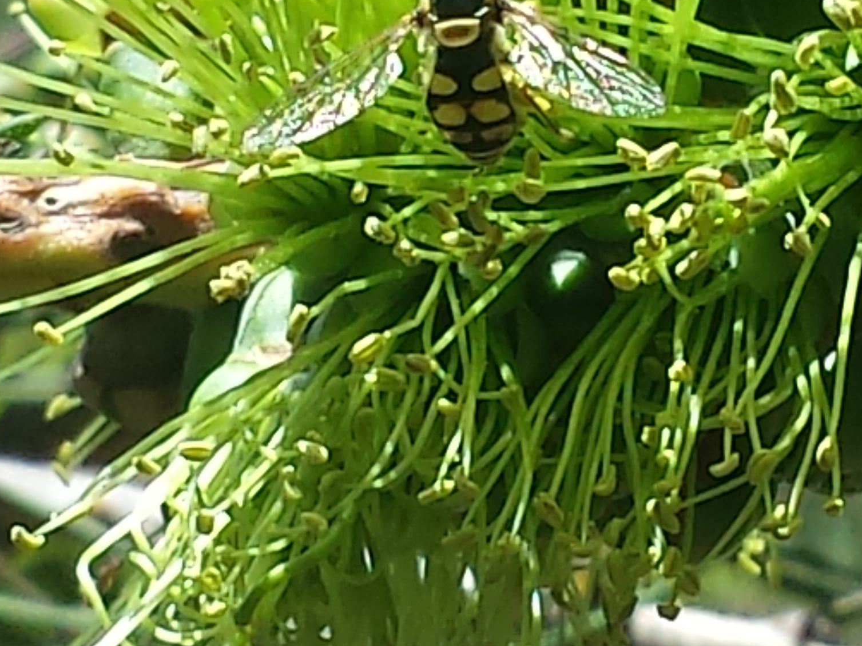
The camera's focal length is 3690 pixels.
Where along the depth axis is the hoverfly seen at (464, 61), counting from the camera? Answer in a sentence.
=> From where the picture was taken, the hoverfly seen at (464, 61) is about 10.6 centimetres away.
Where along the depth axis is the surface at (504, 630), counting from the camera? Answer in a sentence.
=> From where the picture was taken, the surface at (504, 630) is about 11.4 centimetres away.
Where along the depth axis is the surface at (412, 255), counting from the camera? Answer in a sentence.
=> From where the picture was taken, the surface at (412, 255) is about 10.8 centimetres away.
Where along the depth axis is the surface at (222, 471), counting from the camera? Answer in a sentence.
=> From where the picture was taken, the surface at (222, 471) is about 11.2 centimetres away.
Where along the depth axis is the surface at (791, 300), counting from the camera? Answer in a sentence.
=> From where the picture was taken, the surface at (791, 300) is about 10.8 centimetres away.
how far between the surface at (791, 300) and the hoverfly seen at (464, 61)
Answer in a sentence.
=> distance from the surface at (791, 300) to the hoverfly seen at (464, 61) is roughly 1.2 centimetres
